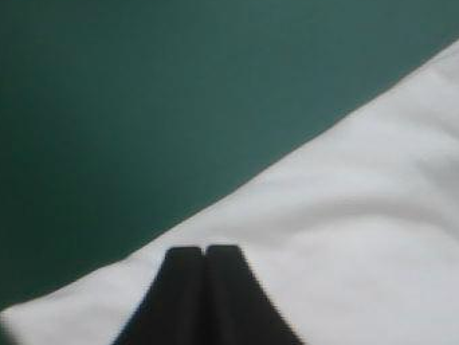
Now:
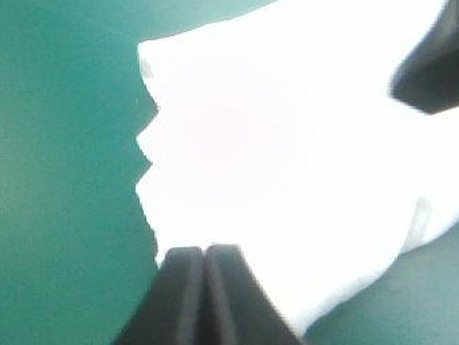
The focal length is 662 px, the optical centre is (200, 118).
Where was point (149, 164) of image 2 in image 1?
out of view
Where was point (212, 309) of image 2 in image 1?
on the gripper
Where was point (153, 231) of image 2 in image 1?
out of view
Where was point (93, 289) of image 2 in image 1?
out of view
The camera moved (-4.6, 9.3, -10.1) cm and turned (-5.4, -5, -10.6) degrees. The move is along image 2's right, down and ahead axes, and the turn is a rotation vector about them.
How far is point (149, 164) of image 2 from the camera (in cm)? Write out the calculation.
In image 1: out of view, so can't triangulate
Estimated depth ≈ 43.1 cm
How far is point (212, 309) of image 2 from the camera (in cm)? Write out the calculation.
In image 1: it moves with the camera, so can't triangulate
Estimated depth ≈ 9.3 cm
